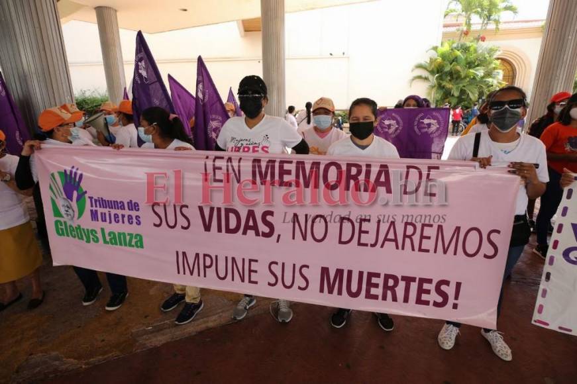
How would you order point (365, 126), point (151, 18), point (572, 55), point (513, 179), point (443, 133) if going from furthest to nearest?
point (151, 18)
point (572, 55)
point (443, 133)
point (365, 126)
point (513, 179)

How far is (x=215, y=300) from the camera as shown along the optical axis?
2.95 metres

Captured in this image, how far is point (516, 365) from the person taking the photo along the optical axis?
218cm

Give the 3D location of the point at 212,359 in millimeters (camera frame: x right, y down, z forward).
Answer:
(-538, 1181, 2256)

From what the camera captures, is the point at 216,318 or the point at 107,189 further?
the point at 216,318

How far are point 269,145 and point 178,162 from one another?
705 millimetres

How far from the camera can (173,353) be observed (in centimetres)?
231

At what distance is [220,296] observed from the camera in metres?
3.02

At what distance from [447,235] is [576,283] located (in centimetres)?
75

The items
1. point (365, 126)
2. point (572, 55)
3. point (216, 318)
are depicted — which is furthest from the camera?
point (572, 55)

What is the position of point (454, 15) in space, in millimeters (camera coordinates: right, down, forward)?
(12360, -13123, 23750)

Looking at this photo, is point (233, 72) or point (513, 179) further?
point (233, 72)

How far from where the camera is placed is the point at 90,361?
2.26 m

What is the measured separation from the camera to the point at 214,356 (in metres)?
2.28

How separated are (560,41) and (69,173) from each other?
702 cm

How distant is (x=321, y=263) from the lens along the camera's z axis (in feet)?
6.66

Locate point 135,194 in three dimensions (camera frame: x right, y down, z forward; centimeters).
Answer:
(-106, 2, 221)

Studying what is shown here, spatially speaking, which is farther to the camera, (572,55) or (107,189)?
(572,55)

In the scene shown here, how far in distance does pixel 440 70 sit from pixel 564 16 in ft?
57.1

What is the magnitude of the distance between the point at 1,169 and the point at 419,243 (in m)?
3.04

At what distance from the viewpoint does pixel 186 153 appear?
6.95ft

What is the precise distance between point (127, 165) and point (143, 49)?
5.23 ft

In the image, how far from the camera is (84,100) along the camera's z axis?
2175cm
